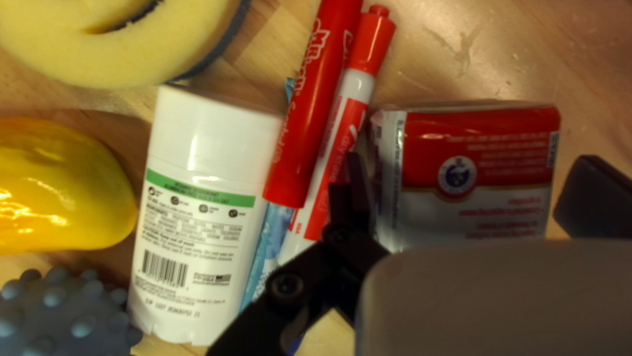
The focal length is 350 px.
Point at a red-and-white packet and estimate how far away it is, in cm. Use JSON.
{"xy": [467, 164], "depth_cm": 13.1}
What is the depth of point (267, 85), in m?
0.164
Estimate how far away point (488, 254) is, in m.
0.076
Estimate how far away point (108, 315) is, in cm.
15.5
